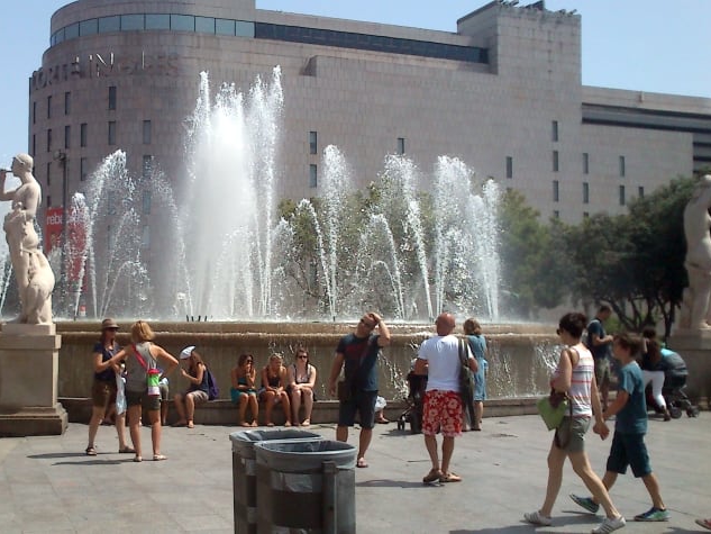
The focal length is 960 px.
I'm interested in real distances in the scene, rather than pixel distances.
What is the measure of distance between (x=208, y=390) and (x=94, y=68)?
55381 mm

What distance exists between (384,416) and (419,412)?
126cm

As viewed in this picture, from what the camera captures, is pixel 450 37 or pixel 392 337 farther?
pixel 450 37

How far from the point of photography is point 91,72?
64.7 m

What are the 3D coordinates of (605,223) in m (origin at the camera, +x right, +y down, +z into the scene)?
(14.54, -2.54, 55.70)

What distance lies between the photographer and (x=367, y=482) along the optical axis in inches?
362

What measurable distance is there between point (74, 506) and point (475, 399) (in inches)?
266

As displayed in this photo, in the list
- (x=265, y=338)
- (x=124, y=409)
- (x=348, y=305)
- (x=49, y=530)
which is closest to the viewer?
(x=49, y=530)

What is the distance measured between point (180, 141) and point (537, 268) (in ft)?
80.9

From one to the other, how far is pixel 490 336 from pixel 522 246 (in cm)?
4380

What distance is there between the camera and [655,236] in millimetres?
50134

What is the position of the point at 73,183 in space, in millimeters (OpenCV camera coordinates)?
(-18954, -5588, 64489)

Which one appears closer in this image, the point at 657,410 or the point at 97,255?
the point at 657,410

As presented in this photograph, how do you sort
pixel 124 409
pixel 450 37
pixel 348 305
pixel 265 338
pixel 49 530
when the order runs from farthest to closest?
pixel 450 37 → pixel 348 305 → pixel 265 338 → pixel 124 409 → pixel 49 530

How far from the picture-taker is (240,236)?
40.6 meters

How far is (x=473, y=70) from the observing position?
249 feet

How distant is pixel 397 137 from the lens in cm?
7013

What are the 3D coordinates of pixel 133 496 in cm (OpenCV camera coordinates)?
(-198, 204, 852)

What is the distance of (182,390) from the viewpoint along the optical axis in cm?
1409

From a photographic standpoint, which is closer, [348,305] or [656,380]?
[656,380]

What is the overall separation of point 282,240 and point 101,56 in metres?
22.1

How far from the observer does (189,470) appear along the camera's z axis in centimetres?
991

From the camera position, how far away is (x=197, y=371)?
44.3ft
